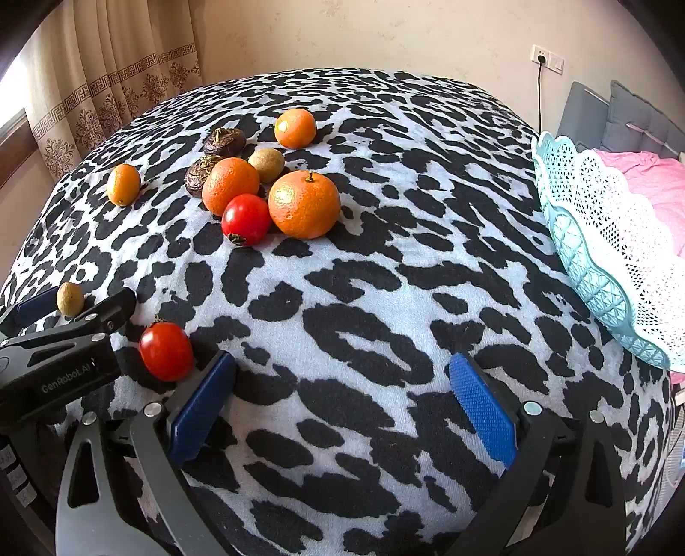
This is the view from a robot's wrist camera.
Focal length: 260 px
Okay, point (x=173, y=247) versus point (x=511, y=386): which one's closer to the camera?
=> point (x=511, y=386)
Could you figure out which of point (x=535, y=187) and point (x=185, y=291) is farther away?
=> point (x=535, y=187)
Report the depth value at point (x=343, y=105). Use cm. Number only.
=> 25.4
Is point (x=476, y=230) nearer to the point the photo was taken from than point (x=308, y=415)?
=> No
